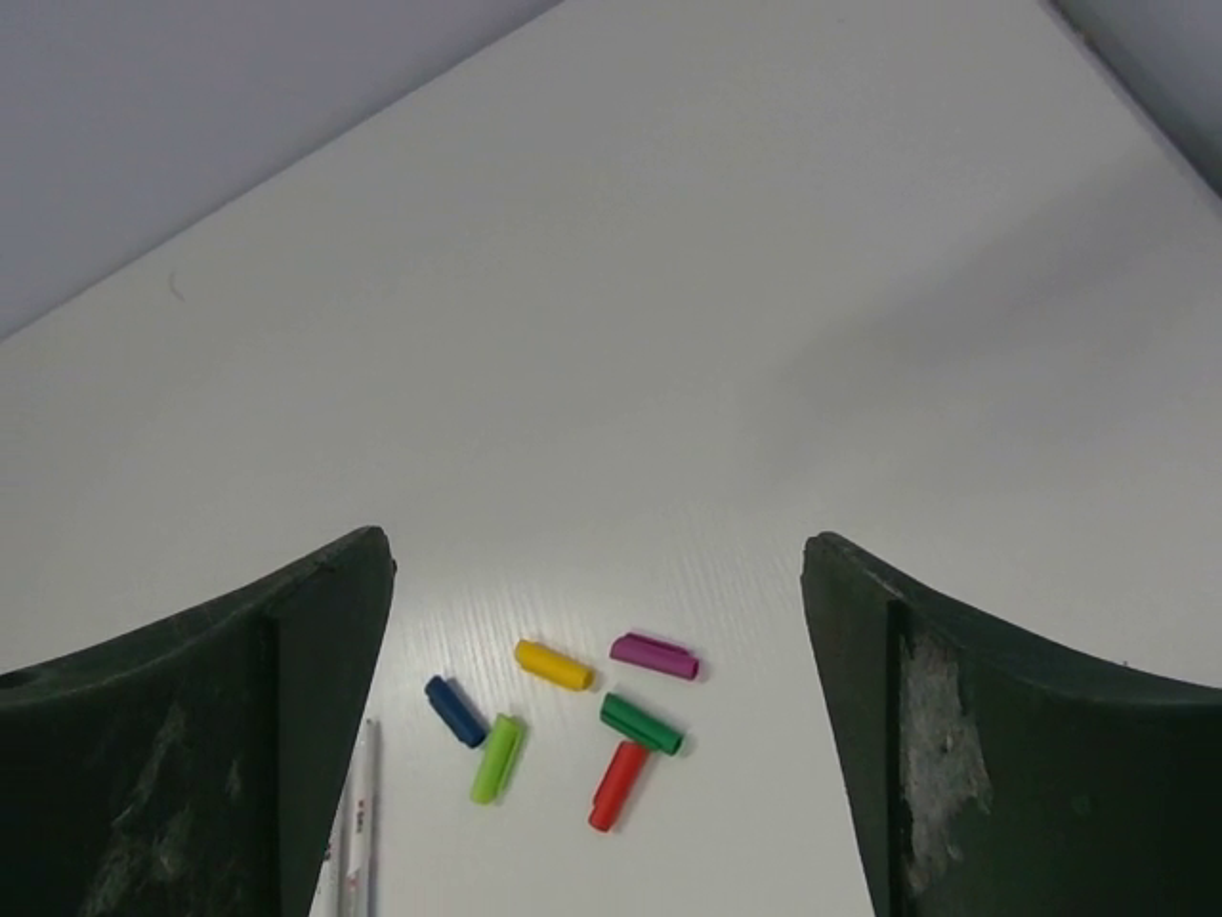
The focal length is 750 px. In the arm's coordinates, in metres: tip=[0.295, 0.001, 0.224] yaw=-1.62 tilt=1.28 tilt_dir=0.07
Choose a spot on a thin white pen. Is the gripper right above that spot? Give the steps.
Thin white pen: pixel (358, 831)
Where the gripper would land: (802, 652)
Error right in the picture: about -0.027 m
Error up in the picture: about -0.051 m
Picture right, in the arm's axes = (cos(yaw), sin(yaw)) = (cos(-1.62), sin(-1.62)) = (-0.049, -0.999)
Picture up, in the arm's axes = (-sin(yaw), cos(yaw)) = (0.999, -0.049)
Move = error right * picture right + error up * picture up = -0.027 * (-0.049, -0.999) + (-0.051) * (0.999, -0.049) = (-0.050, 0.029) m
Target = tip + move = (0.295, 0.001) + (-0.050, 0.029) = (0.245, 0.030) m
Distance to move = sqrt((-0.050)^2 + 0.029^2) = 0.058 m
Lined up (within 0.02 m)? 0.058 >= 0.02, so no
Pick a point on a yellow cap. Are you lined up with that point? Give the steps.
Yellow cap: pixel (541, 660)
Where the gripper would land: (802, 652)
Error right in the picture: about -0.126 m
Error up in the picture: about 0.001 m
Picture right, in the arm's axes = (cos(yaw), sin(yaw)) = (cos(-1.62), sin(-1.62)) = (-0.049, -0.999)
Picture up, in the arm's axes = (-sin(yaw), cos(yaw)) = (0.999, -0.049)
Move = error right * picture right + error up * picture up = -0.126 * (-0.049, -0.999) + 0.001 * (0.999, -0.049) = (0.007, 0.126) m
Target = tip + move = (0.295, 0.001) + (0.007, 0.126) = (0.302, 0.127) m
Distance to move = sqrt(0.007^2 + 0.126^2) = 0.126 m
Lined up (within 0.02 m)? 0.126 >= 0.02, so no
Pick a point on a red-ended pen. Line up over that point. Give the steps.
Red-ended pen: pixel (631, 759)
Where the gripper would land: (802, 652)
Error right in the picture: about -0.079 m
Error up in the picture: about -0.045 m
Picture right, in the arm's axes = (cos(yaw), sin(yaw)) = (cos(-1.62), sin(-1.62)) = (-0.049, -0.999)
Picture up, in the arm's axes = (-sin(yaw), cos(yaw)) = (0.999, -0.049)
Move = error right * picture right + error up * picture up = -0.079 * (-0.049, -0.999) + (-0.045) * (0.999, -0.049) = (-0.041, 0.081) m
Target = tip + move = (0.295, 0.001) + (-0.041, 0.081) = (0.254, 0.082) m
Distance to move = sqrt((-0.041)^2 + 0.081^2) = 0.091 m
Lined up before the move (within 0.02 m)? 0.091 >= 0.02, so no
